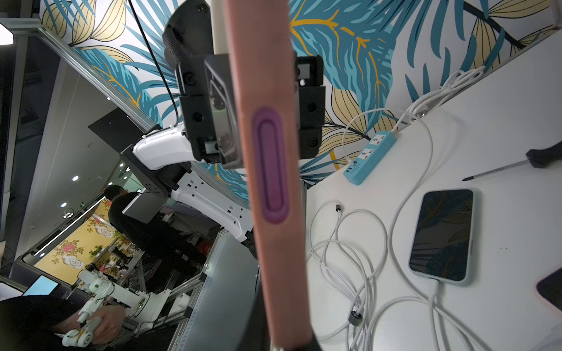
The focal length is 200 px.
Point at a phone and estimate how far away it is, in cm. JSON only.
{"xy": [440, 255], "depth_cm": 29.5}
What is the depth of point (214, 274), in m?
0.815
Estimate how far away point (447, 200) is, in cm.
33.6
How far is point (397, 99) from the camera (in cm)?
58.1
